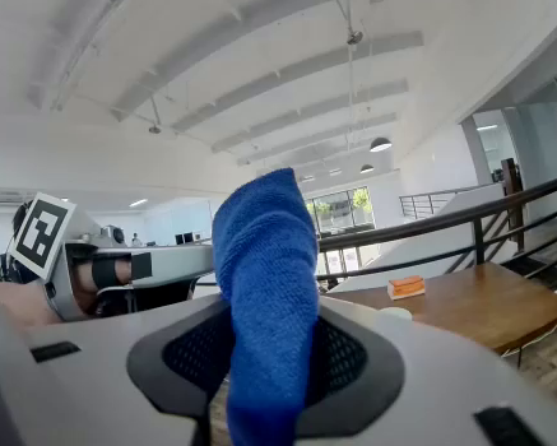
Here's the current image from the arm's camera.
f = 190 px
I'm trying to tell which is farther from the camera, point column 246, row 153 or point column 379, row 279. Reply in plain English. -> Comparing point column 246, row 153 with point column 379, row 279, the object at greater depth is point column 246, row 153.
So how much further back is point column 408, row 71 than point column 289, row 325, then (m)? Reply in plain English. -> With point column 289, row 325 set to zero depth, point column 408, row 71 sits at 2.89 m.
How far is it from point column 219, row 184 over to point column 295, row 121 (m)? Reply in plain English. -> The segment joining point column 219, row 184 and point column 295, row 121 has a length of 2.92 m.
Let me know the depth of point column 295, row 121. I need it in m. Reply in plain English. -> Seen from the camera, point column 295, row 121 lies at a depth of 4.45 m.
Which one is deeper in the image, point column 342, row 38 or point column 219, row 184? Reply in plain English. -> Of point column 219, row 184 and point column 342, row 38, the more remote from the camera is point column 219, row 184.
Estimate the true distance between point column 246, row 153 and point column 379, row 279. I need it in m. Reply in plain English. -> A straight line from point column 246, row 153 to point column 379, row 279 would be 5.34 m long.
